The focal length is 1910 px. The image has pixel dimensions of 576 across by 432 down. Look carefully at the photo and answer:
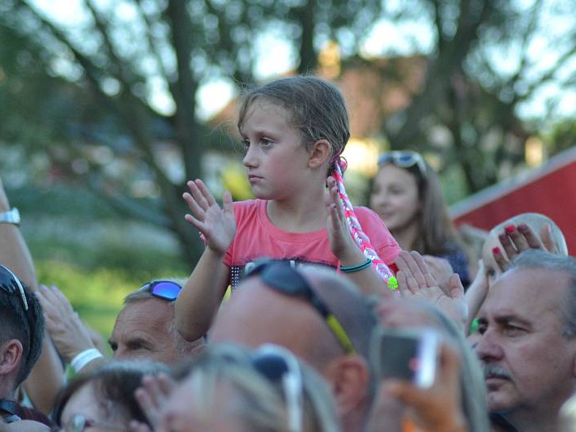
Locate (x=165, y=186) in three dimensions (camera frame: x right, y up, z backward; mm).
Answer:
(-1255, 308, -19598)

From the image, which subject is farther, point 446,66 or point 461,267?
point 446,66

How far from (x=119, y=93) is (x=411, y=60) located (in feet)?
12.8

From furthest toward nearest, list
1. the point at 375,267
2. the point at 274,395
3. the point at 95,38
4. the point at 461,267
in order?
the point at 95,38, the point at 461,267, the point at 375,267, the point at 274,395

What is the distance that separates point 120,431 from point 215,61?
14131 millimetres

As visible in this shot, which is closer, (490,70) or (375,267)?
(375,267)

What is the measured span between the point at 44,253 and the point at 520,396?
1484cm

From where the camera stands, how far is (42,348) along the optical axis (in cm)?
772

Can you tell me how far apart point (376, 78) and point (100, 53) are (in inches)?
146

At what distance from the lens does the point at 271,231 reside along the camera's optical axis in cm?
702

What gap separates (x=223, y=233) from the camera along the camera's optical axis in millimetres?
6301

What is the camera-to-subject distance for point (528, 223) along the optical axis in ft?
28.1

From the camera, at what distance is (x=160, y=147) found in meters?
20.0

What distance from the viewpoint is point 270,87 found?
23.6 feet

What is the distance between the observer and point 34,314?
7.40 meters

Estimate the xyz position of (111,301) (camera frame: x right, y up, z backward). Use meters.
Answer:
(-2.62, -1.27, -28.34)

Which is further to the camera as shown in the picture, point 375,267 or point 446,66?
point 446,66

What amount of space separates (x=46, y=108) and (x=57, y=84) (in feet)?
0.84

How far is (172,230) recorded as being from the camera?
20051 mm

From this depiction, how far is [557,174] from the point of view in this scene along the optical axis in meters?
11.8

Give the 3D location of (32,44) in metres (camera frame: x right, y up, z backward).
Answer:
(-2.39, 1.60, -17.90)

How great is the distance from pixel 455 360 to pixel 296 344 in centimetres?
48

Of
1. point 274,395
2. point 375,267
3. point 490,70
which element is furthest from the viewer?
point 490,70
